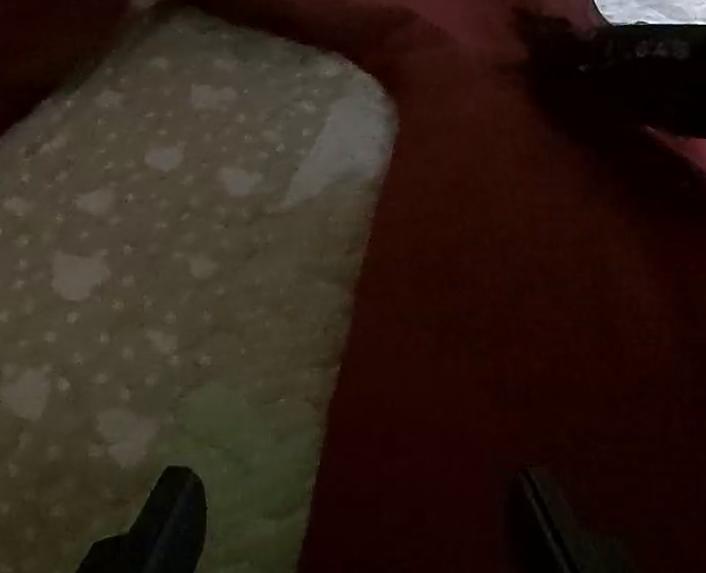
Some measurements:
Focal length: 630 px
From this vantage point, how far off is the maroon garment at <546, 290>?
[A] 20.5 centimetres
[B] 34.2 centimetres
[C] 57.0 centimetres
A
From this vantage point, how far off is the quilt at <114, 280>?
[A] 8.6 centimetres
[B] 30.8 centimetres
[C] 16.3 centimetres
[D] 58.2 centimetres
C
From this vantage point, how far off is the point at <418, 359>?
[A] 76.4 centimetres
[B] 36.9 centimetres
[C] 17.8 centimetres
C
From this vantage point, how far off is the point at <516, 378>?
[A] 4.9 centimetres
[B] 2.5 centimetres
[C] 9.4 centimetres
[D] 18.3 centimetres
D
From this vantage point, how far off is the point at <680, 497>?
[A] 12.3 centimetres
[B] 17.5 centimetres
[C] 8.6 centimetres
B
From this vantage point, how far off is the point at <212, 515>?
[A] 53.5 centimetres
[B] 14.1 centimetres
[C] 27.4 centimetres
B
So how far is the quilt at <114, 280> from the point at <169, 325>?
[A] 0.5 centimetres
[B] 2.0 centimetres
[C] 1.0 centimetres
B
